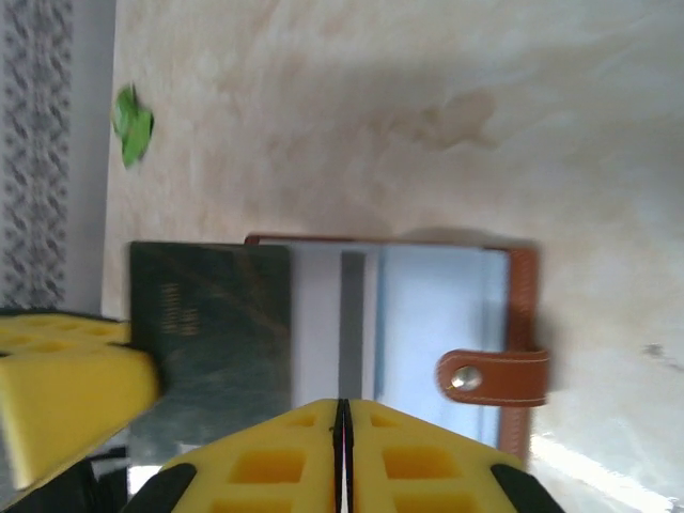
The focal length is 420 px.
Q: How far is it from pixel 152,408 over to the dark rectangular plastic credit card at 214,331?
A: 0.034 metres
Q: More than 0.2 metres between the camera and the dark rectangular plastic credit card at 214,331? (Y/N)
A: N
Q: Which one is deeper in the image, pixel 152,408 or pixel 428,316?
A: Pixel 428,316
